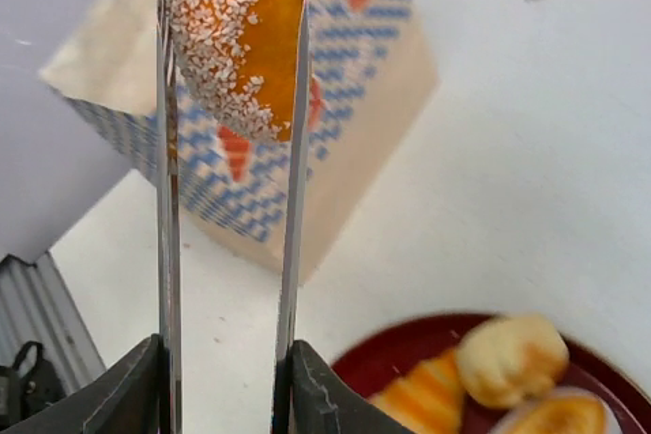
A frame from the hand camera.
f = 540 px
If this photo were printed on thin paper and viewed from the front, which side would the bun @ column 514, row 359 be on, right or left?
Right
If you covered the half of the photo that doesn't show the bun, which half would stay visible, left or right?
Right
